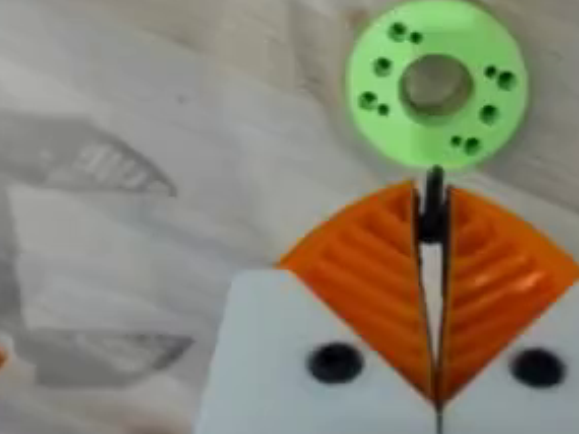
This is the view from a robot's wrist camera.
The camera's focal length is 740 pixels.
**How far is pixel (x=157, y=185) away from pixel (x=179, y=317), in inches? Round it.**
3

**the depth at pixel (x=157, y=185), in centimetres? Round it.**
43

